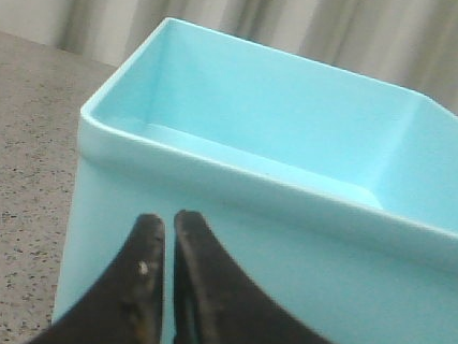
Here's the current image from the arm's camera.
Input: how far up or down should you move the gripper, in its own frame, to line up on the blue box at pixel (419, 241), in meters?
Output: down: 0.026 m
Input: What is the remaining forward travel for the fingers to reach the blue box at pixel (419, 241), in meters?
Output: about 0.053 m
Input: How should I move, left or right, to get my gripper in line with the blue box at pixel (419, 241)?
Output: right
